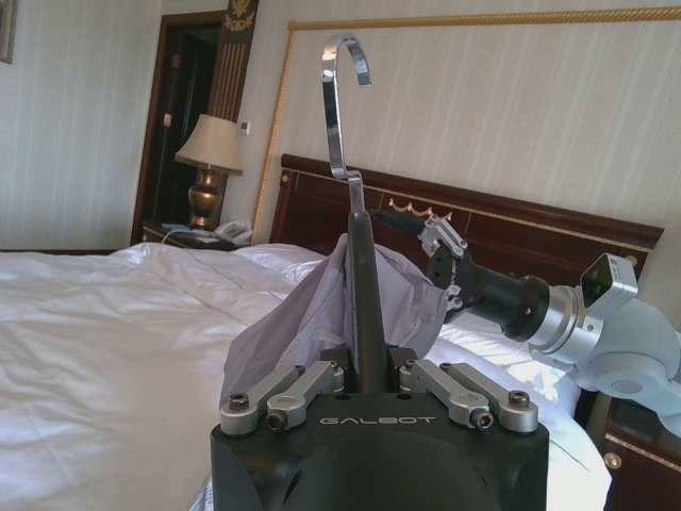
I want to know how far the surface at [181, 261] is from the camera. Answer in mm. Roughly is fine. 1680
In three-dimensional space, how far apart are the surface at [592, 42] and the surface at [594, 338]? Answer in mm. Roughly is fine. 1817
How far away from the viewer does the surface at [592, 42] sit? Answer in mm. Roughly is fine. 1705
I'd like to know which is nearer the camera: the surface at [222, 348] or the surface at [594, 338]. surface at [594, 338]
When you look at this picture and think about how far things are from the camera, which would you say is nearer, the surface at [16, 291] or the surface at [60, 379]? surface at [60, 379]
